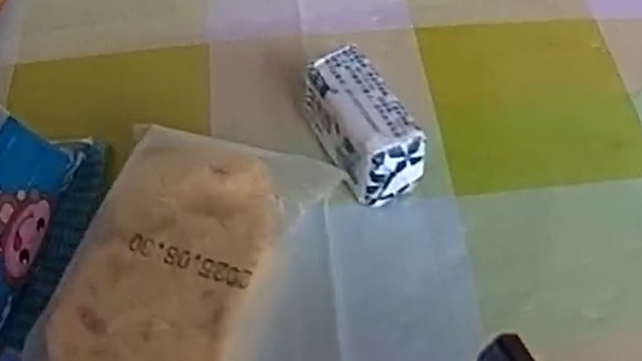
To bring the pale cake over to the small wrapped candy, does the robot need to move it down or up in the image?
up
In the wrist camera image, does the small wrapped candy need to be moved right or left to be at the pale cake?
left
